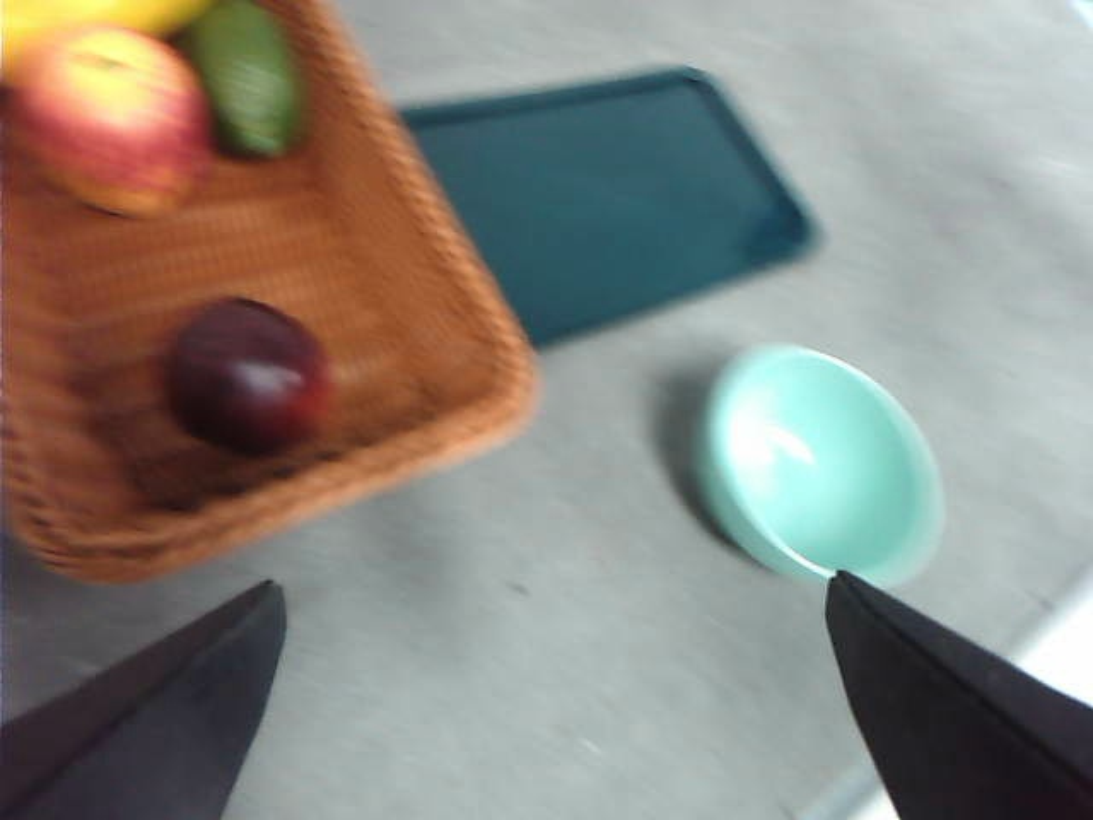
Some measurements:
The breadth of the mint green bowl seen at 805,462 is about 12cm.
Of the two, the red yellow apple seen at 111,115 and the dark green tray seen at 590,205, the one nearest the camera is the red yellow apple.
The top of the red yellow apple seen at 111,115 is 8cm above the work surface.
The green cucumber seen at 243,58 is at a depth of 36cm.
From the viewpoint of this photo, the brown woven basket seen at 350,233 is 39cm away.
